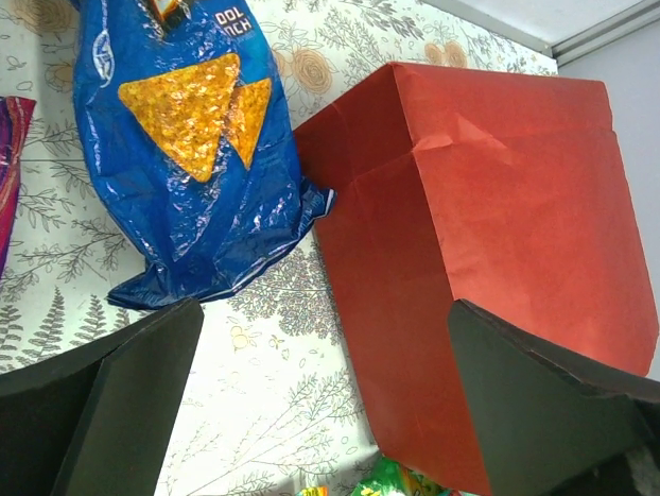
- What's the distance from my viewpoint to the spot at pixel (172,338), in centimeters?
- 12.3 centimetres
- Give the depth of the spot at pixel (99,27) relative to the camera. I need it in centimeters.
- 20.2 centimetres
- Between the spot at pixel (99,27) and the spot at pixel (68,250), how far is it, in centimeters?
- 11.8 centimetres
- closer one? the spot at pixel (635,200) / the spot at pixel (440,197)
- The spot at pixel (440,197)
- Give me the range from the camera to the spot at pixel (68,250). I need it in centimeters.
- 23.2 centimetres
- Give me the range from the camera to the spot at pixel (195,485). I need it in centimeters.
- 25.2 centimetres
